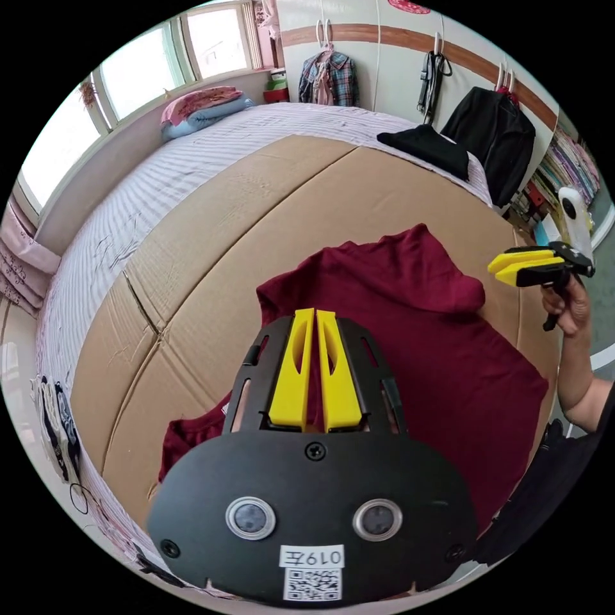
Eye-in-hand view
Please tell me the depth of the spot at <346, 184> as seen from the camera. I'd say 0.483 m.
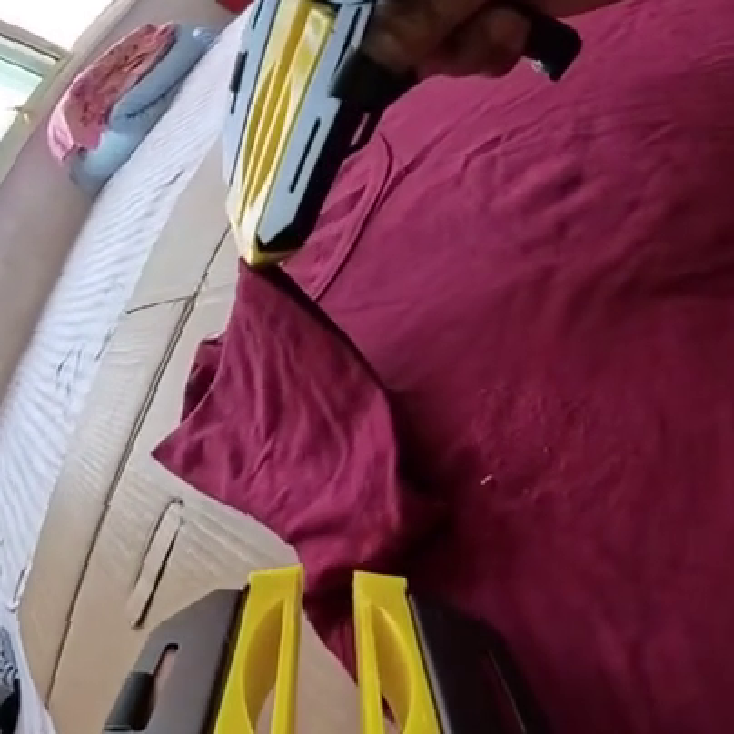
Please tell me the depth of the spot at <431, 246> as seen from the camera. I'd say 0.433 m.
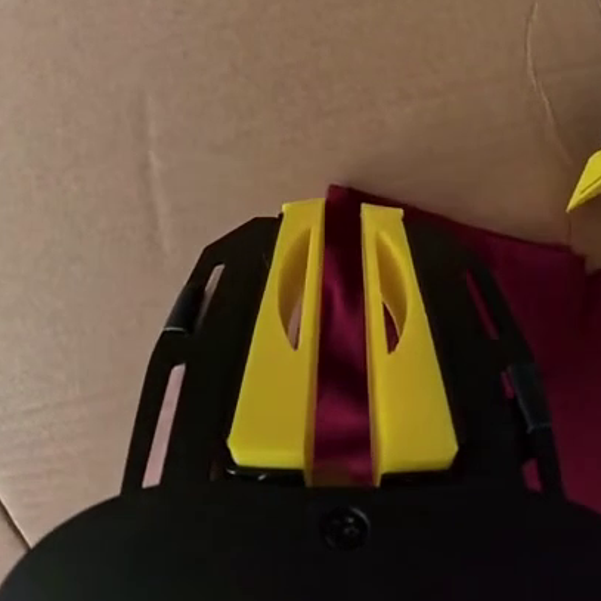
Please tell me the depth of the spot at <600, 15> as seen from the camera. I'd say 0.175 m.
